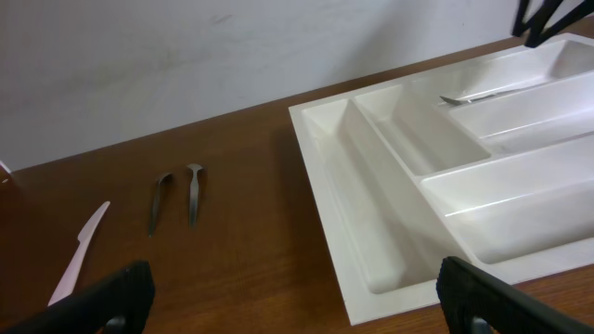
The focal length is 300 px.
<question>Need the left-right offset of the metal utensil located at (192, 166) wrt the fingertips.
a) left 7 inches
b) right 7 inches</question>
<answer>a) left 7 inches</answer>
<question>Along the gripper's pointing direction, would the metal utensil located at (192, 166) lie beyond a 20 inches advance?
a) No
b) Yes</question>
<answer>a) No</answer>
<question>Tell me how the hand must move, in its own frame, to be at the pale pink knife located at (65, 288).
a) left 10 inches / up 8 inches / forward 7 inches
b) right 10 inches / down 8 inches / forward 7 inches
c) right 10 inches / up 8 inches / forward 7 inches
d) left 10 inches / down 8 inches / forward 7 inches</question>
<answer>d) left 10 inches / down 8 inches / forward 7 inches</answer>
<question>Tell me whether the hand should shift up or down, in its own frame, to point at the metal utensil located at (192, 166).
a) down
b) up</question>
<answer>a) down</answer>
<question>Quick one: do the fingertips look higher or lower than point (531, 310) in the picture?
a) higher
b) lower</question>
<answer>a) higher</answer>
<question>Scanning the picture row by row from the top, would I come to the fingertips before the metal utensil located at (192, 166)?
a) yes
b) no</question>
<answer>b) no</answer>
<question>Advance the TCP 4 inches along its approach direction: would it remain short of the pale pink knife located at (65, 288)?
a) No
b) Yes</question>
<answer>b) Yes</answer>
